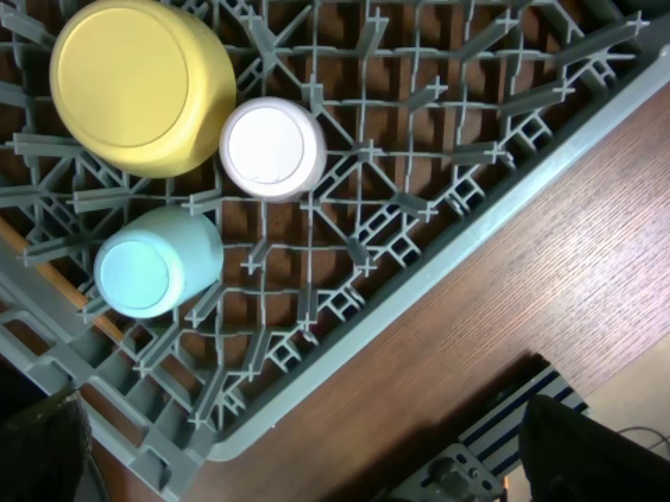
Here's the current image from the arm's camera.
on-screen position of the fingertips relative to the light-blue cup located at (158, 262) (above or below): Below.
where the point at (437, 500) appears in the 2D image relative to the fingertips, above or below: Below.
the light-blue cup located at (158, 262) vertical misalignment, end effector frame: Down by 51 millimetres.
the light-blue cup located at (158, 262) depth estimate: 278 millimetres.
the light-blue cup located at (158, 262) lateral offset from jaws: Left by 89 millimetres.
